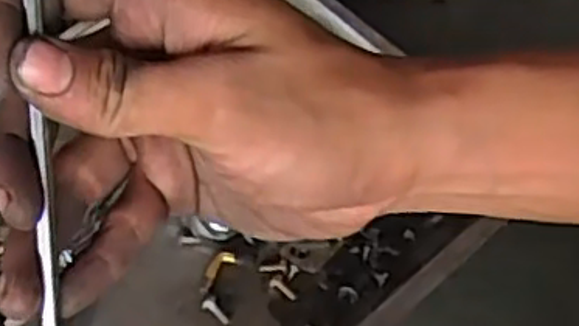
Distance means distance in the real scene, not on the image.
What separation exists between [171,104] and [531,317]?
16.31 inches

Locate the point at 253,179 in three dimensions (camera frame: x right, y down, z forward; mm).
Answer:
(-10, 4, 247)

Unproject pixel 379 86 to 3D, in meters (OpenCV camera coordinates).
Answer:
(0.025, -0.022, 0.264)

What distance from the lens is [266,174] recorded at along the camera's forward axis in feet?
0.808

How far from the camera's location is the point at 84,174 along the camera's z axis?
270mm

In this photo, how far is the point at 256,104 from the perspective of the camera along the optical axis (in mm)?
239

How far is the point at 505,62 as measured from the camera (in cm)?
28.6

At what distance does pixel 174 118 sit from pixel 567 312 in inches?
17.00

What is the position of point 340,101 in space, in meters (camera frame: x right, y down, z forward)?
(0.014, -0.017, 0.254)

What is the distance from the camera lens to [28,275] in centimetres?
24.9

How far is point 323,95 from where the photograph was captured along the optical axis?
0.251m

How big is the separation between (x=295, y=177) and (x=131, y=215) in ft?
0.189

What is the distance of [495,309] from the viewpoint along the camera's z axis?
0.592 meters

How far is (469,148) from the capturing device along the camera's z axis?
28.1 cm

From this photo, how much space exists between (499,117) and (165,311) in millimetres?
327

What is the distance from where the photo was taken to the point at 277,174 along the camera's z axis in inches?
9.72
